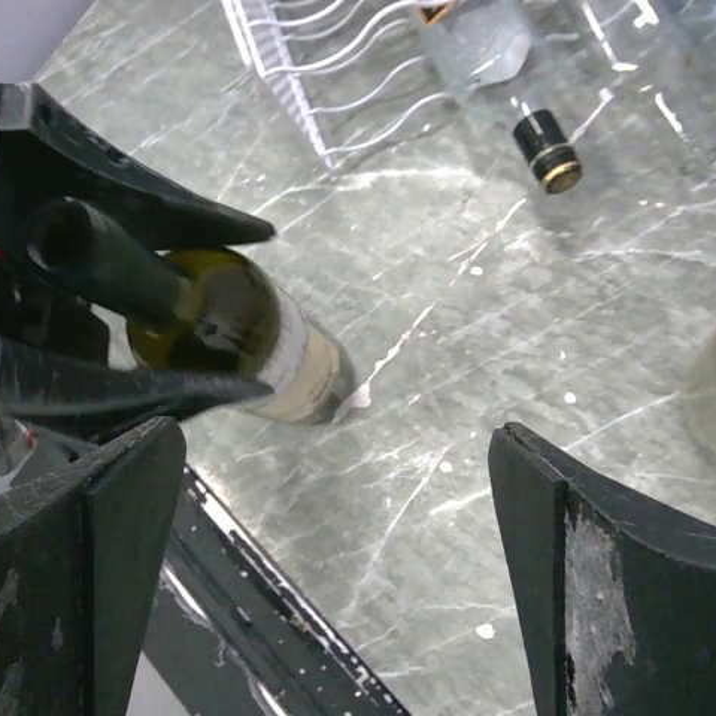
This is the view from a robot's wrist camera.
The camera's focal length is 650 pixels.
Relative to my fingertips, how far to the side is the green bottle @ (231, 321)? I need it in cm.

left by 5.3

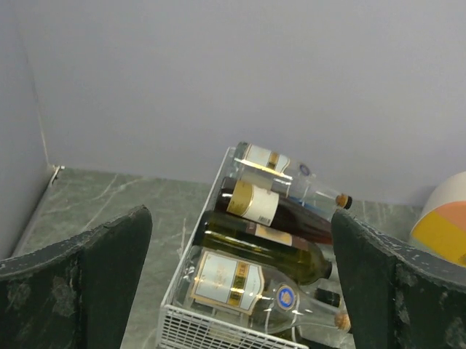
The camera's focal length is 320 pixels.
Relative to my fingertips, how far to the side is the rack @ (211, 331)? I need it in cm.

left by 5.0

